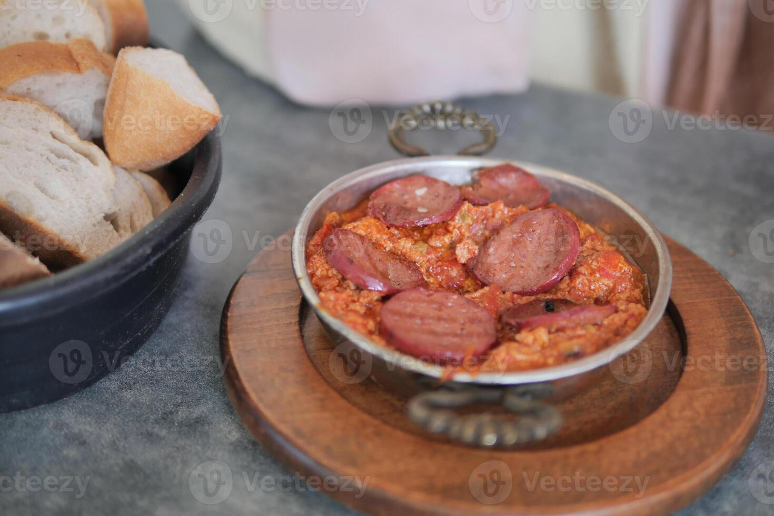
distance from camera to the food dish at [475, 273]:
0.43 m
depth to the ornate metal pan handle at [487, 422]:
0.35 m
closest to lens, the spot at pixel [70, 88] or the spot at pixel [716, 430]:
The spot at pixel [716, 430]
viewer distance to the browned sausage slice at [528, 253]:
0.43 m
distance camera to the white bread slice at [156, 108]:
0.43 m
